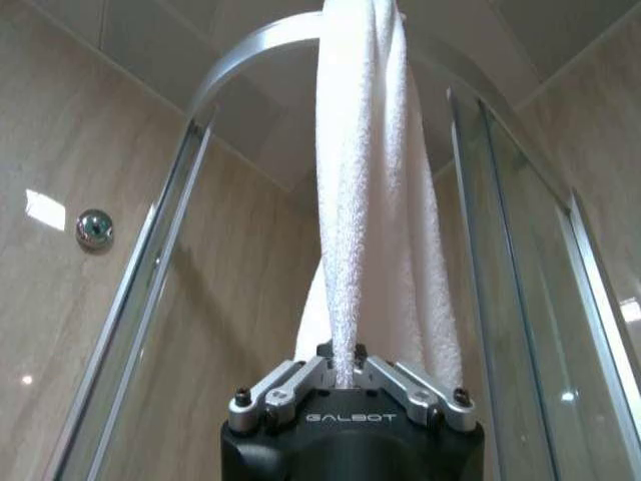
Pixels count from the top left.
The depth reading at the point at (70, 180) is 92.5 centimetres.
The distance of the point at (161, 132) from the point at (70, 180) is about 29.9 centimetres.
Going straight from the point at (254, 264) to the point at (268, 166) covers 27.1 centimetres.
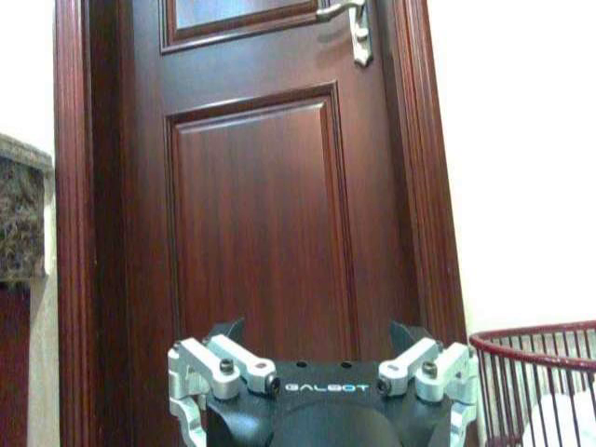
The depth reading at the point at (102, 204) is 69.3 centimetres.
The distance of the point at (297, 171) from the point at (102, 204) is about 45.2 centimetres.
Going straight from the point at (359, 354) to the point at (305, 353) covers 12.4 centimetres.
